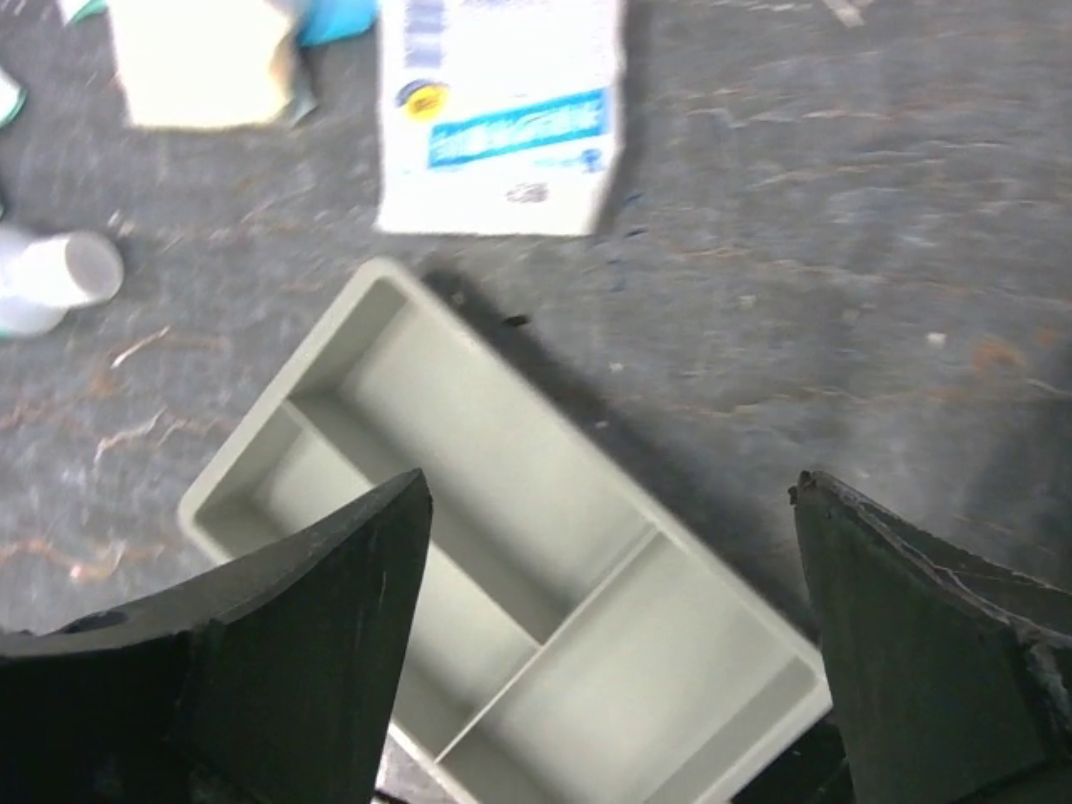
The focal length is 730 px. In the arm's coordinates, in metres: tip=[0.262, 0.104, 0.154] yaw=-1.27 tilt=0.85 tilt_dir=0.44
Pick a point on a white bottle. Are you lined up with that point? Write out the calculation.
White bottle: pixel (7, 277)
Going straight down, the gripper lands at: (672, 428)
Error right in the picture: about -0.269 m
Error up in the picture: about 0.064 m
Picture right, in the arm's axes = (cos(yaw), sin(yaw)) = (cos(-1.27), sin(-1.27)) = (0.296, -0.955)
Picture up, in the arm's axes = (-sin(yaw), cos(yaw)) = (0.955, 0.296)
Move = error right * picture right + error up * picture up = -0.269 * (0.296, -0.955) + 0.064 * (0.955, 0.296) = (-0.019, 0.276) m
Goal = tip + move = (0.262, 0.104) + (-0.019, 0.276) = (0.243, 0.380) m
Length of the move = sqrt((-0.019)^2 + 0.276^2) = 0.277 m
Lined up (within 0.02 m)? 0.277 >= 0.02, so no
